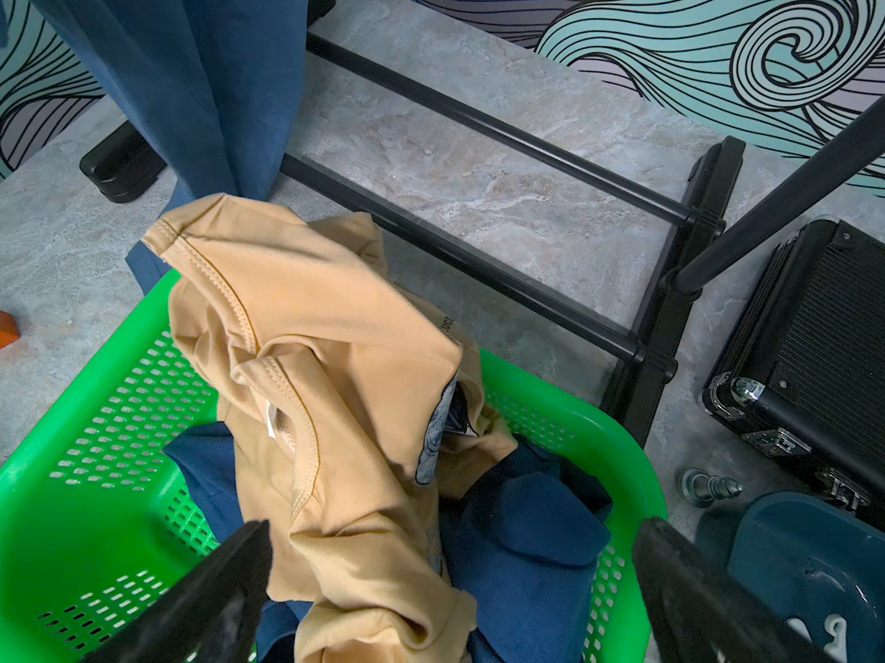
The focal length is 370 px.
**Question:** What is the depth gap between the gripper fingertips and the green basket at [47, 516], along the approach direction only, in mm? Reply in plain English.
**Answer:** The axial distance from the jaws to the green basket at [47, 516] is 100 mm.

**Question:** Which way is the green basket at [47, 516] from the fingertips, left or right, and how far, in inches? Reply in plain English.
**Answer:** The lateral shift required before the jaws line up with the green basket at [47, 516] is 10.2 in left.

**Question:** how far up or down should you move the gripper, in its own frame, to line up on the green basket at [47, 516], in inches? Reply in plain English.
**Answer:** The gripper's vertical error to the green basket at [47, 516], expressed in its own frame, is 4.8 in down.

